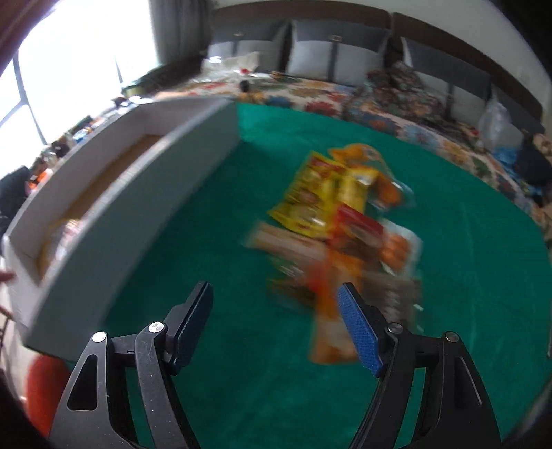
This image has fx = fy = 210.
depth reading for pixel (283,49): 100.0 cm
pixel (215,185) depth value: 33.6 cm
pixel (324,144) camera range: 40.4 cm
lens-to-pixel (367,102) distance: 77.1 cm
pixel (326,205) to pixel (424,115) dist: 81.7 cm
